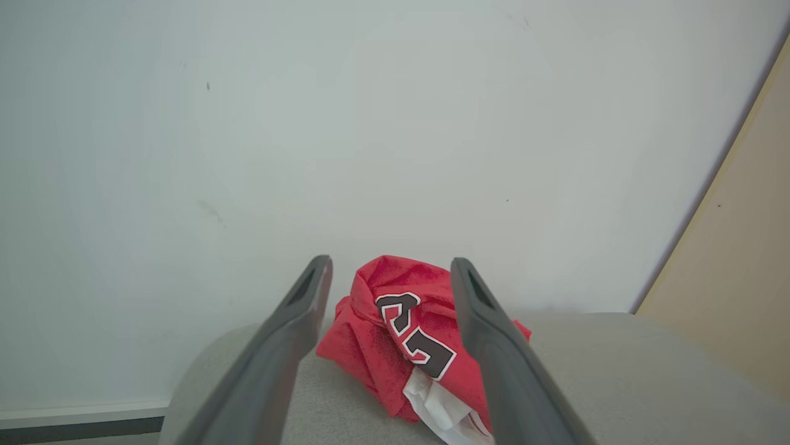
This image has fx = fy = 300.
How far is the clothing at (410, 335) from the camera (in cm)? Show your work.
Physical size ≈ 14.5 cm
Opposite edges: (400, 416), (421, 262)
Size in pixels = sqrt((421 - 400)^2 + (416 - 262)^2) = 155 px
Depth = focal length * physical size / size in pixels = 300 * 14.5 / 155 = 28.1 cm
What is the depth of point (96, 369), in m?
0.454
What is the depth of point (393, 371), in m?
0.269
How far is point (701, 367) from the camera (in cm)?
49.0
